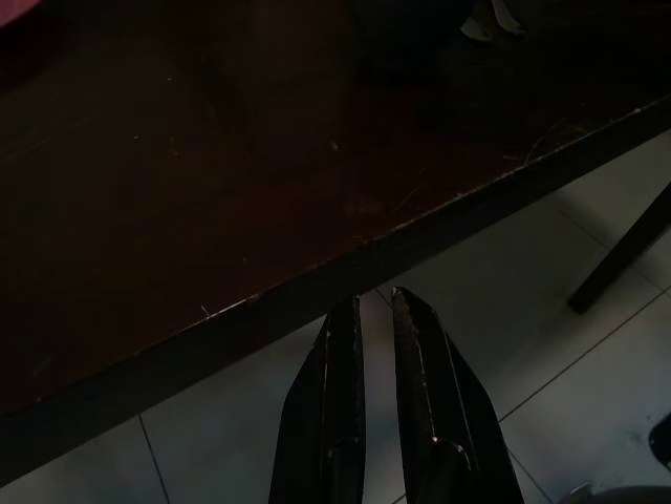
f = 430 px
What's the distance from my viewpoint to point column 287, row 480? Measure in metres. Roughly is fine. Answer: 0.06 m
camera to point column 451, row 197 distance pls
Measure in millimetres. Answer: 187 mm
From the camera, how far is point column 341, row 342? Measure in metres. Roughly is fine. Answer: 0.09 m
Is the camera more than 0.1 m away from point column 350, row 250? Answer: yes
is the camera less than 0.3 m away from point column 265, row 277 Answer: yes
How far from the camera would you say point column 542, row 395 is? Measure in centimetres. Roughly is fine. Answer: 77 cm
